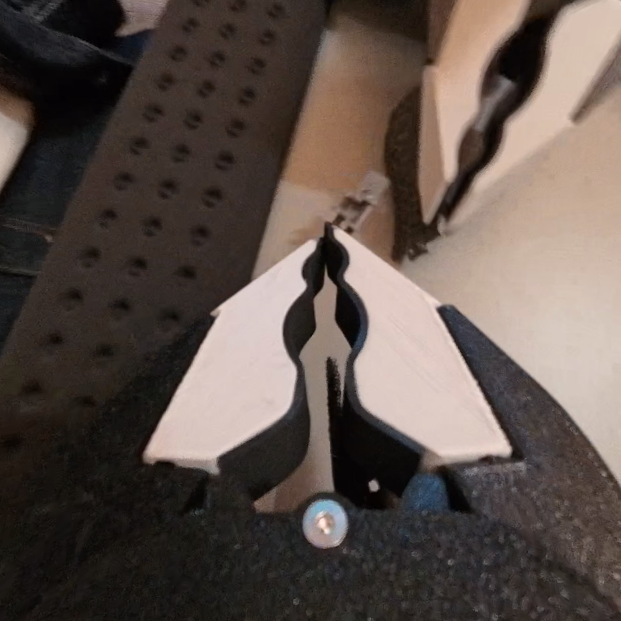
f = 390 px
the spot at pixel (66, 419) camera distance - 17.3 centimeters.
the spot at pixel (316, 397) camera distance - 18.7 centimeters.
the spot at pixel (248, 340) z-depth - 8.9 centimeters.
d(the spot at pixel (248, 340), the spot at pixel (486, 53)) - 13.9 centimeters.
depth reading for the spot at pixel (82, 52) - 24.3 centimeters.
